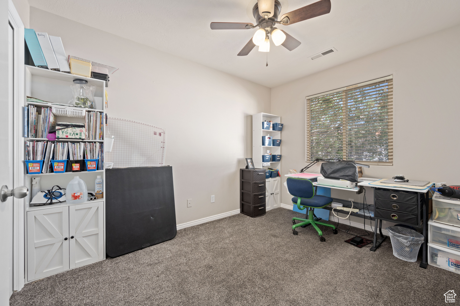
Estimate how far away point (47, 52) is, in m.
1.81
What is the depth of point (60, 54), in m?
1.89
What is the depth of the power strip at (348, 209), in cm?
260.5
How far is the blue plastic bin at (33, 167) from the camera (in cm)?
171.2
